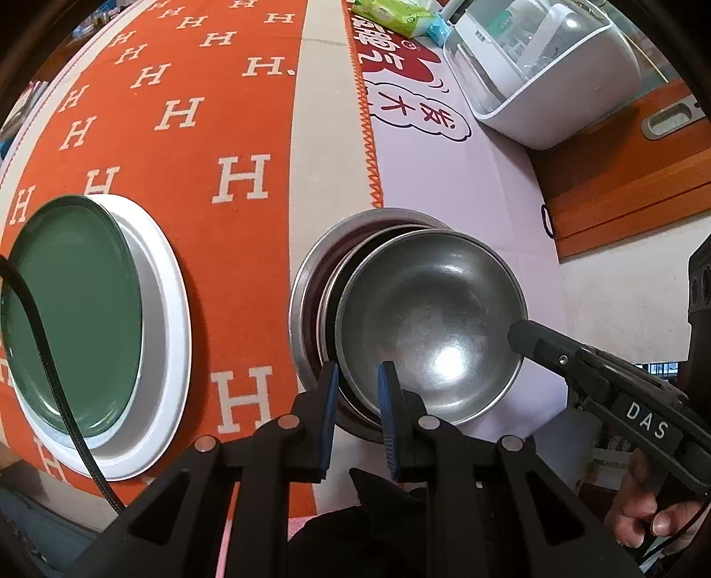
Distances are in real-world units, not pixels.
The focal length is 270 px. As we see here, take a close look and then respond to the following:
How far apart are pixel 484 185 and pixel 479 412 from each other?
0.861ft

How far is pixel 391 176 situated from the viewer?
23.8 centimetres

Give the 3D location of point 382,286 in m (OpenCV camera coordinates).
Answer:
(0.015, -0.008, 0.142)

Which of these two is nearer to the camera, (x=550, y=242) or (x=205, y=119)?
(x=205, y=119)

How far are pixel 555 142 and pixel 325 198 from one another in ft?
1.239

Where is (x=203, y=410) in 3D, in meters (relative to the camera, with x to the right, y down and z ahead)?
(-0.107, 0.077, 0.162)

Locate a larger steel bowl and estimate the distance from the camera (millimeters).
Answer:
(311, 267), 144 millimeters

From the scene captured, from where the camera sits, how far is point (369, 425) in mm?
142

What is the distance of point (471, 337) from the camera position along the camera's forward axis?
150mm

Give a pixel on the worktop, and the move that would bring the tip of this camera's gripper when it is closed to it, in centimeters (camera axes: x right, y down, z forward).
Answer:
(466, 187), offset (12.6, -16.3, 13.9)

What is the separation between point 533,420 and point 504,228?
23.6cm

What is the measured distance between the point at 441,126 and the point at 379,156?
118 millimetres

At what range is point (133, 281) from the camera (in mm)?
127

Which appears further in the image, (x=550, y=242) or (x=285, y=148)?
(x=550, y=242)

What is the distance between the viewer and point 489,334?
0.148 metres

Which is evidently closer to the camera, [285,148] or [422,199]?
[285,148]

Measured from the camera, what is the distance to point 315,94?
0.747 ft

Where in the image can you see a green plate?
(71, 311)

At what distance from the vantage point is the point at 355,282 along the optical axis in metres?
0.133

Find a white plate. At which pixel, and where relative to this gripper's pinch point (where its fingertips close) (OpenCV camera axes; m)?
(173, 338), offset (-0.116, -0.011, 0.017)

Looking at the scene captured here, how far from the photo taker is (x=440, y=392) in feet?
0.472
